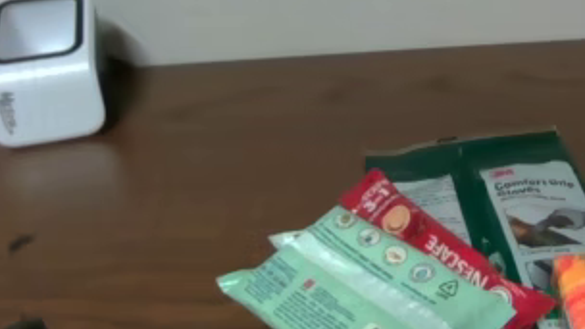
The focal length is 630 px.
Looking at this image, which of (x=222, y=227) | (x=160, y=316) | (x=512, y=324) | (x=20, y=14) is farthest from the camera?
(x=20, y=14)

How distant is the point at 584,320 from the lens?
259mm

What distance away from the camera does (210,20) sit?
0.609 metres

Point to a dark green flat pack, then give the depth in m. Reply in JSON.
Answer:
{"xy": [510, 206], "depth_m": 0.361}

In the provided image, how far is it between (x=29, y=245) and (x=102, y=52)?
0.241 metres

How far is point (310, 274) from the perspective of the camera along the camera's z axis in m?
0.324

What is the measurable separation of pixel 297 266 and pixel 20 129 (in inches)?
11.39

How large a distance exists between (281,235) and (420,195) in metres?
0.096

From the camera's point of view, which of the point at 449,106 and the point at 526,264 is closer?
the point at 526,264

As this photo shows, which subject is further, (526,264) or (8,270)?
(8,270)

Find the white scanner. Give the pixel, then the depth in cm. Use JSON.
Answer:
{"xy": [41, 70], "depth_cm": 49.3}

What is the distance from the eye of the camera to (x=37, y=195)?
0.456m

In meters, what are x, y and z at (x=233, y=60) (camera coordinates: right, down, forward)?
(-0.057, -0.104, 0.629)

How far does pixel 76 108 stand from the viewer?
1.662 ft

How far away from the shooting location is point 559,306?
27.8cm

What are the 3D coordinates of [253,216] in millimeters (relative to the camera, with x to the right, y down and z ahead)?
(-24, 33, 409)

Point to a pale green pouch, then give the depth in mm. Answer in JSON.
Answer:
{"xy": [385, 312], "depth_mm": 291}

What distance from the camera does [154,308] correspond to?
0.349 metres

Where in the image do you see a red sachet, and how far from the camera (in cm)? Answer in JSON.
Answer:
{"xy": [447, 256], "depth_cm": 32.6}

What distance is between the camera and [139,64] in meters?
0.639

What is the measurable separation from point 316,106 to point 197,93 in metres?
0.115
